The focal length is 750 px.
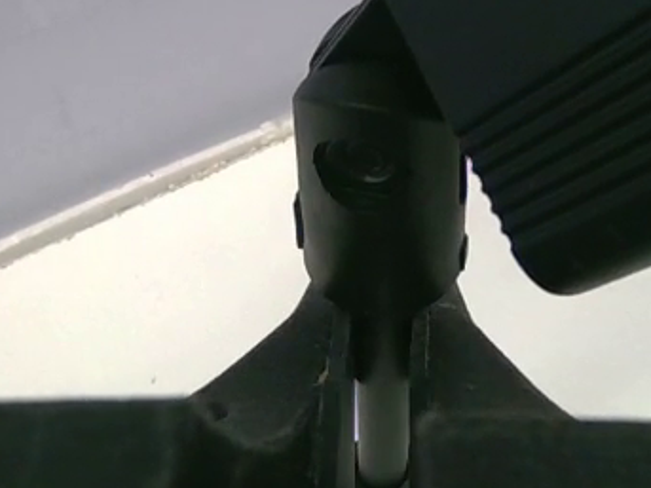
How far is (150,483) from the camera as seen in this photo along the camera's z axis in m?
0.043

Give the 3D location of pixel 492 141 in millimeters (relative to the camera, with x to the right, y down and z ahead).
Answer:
(16, -10, 70)

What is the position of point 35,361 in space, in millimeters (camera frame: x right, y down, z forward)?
(-135, 54, 375)

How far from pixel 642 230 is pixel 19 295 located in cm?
38.1

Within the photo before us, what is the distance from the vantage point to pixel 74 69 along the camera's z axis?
1.219 feet

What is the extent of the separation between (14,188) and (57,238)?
0.034 m

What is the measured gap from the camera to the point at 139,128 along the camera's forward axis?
42.0 centimetres

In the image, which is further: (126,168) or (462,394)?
(126,168)

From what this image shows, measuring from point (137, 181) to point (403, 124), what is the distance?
37.8cm

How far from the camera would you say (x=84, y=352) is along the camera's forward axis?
1.237 feet

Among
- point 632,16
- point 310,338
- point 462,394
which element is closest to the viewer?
point 632,16

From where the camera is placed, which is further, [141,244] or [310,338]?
[141,244]

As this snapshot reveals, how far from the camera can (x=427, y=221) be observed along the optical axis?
98 mm

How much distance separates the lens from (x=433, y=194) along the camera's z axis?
0.094 metres

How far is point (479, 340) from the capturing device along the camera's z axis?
0.099 meters

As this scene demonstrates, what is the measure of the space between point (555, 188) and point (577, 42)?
0.014m

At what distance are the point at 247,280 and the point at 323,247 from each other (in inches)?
11.61

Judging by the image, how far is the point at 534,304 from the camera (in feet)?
1.254

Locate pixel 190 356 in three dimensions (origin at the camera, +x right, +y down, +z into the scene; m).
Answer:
(-0.063, 0.053, 0.373)

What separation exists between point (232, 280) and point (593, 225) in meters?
0.341

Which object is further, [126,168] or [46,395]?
[126,168]

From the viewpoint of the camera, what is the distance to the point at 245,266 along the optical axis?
40.3 centimetres

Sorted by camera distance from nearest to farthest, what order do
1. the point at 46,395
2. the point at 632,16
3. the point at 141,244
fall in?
the point at 632,16, the point at 46,395, the point at 141,244
